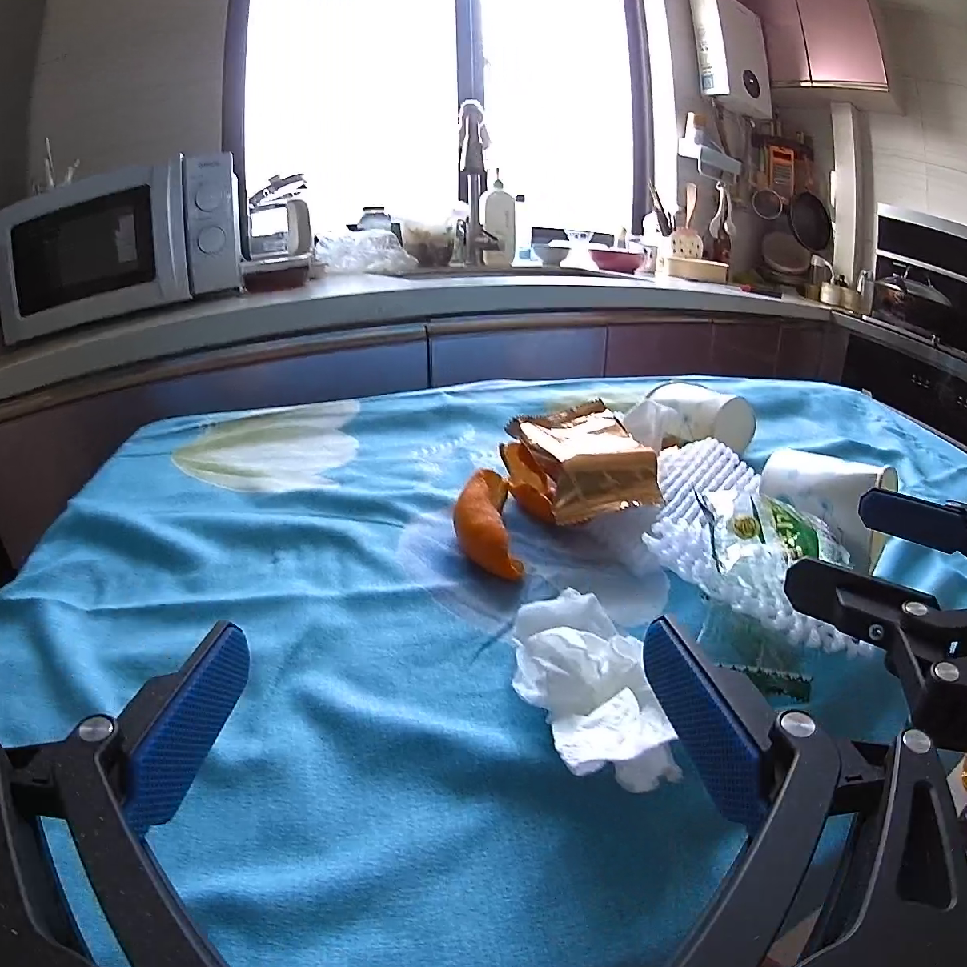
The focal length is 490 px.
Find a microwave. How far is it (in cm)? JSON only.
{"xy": [129, 239], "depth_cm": 58.3}
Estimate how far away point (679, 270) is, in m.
1.276
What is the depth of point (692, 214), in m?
1.301
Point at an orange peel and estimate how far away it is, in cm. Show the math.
Pixel: (476, 514)
Edges: (455, 532), (503, 523)
Apparent span = sqrt((503 - 455)**2 + (532 - 523)**2) = 49 px
Real span ~ 2.3 cm
Depth = focal length * real span / apparent span = 490 * 2.3 / 49 = 23.0 cm
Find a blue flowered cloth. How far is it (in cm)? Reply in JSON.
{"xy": [383, 821], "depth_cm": 12.4}
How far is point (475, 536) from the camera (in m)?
0.228
